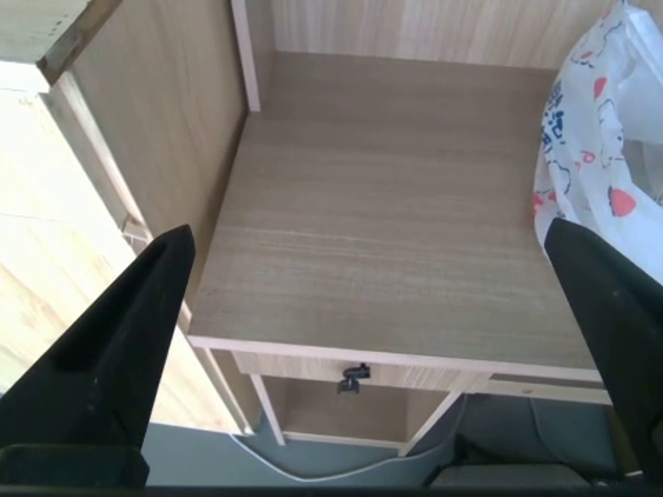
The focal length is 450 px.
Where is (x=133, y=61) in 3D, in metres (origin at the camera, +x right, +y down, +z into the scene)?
(-0.143, -0.134, 0.330)

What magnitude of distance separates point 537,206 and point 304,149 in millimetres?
276

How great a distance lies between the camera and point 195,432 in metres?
1.031

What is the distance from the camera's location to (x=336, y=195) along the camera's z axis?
53.1cm

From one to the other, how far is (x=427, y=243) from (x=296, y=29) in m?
0.377

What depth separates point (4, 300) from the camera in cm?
50.4

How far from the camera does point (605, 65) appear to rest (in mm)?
468

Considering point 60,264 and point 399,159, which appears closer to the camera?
point 60,264

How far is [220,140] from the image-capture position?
53.6 centimetres

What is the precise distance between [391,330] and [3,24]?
364mm

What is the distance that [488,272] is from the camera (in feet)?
1.570

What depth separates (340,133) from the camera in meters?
0.590

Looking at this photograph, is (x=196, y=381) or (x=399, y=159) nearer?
(x=399, y=159)

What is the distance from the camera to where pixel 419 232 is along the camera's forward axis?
0.505 m

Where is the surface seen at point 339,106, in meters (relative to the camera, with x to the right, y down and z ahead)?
(0.010, -0.188, 0.619)

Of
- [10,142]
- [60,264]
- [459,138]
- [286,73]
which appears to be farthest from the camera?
[286,73]

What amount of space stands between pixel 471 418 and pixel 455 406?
0.147 ft

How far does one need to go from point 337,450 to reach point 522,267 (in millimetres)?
712

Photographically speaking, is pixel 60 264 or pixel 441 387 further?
pixel 441 387

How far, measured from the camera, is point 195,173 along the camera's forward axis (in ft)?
1.564

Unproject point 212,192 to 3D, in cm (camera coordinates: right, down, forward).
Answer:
(-13.8, -6.4, 53.0)

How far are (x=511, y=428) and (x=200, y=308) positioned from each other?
0.897 m

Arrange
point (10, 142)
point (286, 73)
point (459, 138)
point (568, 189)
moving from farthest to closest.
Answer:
point (286, 73), point (459, 138), point (568, 189), point (10, 142)
